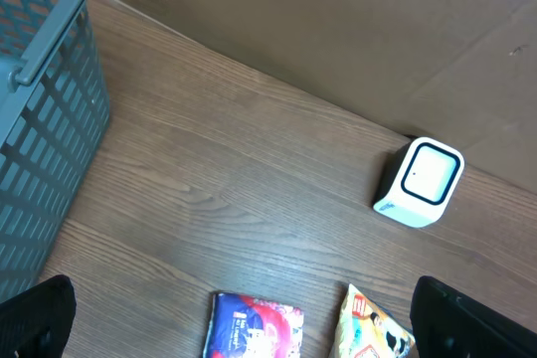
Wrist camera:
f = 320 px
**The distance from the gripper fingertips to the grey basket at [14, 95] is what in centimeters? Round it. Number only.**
26

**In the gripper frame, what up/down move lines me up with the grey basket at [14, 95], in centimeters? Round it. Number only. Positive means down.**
-2

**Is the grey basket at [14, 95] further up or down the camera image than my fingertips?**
up

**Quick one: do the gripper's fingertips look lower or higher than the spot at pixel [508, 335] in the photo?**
higher

